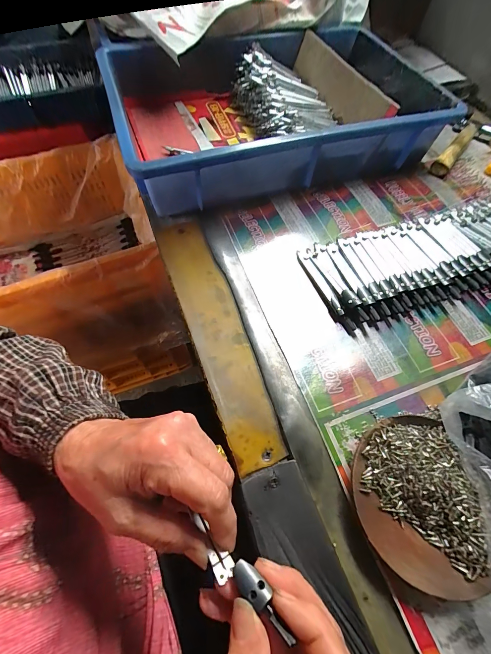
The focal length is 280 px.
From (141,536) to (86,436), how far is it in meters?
0.068

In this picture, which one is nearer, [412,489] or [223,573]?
[223,573]

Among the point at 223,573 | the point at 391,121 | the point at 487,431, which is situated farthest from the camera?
the point at 391,121

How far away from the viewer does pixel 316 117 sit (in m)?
0.404

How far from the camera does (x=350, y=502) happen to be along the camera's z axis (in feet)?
0.723

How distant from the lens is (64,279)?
463 millimetres

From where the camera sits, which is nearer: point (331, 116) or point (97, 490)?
point (97, 490)

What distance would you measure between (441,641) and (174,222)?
438mm

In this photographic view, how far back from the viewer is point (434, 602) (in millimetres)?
199

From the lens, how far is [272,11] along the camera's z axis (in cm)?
40.1

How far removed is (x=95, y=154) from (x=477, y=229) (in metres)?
0.718

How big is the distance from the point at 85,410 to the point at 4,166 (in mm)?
670

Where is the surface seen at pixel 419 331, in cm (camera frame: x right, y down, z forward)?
(18.3, 0.5, 29.9)

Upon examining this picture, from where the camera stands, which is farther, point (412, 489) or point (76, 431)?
point (412, 489)

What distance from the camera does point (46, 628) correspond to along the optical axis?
0.181 m

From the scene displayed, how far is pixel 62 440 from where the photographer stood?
182 millimetres

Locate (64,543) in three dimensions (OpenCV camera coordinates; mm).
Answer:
(-144, 173, 227)

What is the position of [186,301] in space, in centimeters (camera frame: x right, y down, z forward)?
(-6.4, -2.8, 30.7)

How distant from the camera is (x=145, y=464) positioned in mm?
152

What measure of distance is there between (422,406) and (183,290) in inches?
10.39

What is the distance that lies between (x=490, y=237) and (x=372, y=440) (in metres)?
0.290

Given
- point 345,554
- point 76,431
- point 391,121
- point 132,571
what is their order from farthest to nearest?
point 391,121 > point 132,571 > point 345,554 > point 76,431

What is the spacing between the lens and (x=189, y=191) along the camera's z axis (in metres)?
0.335
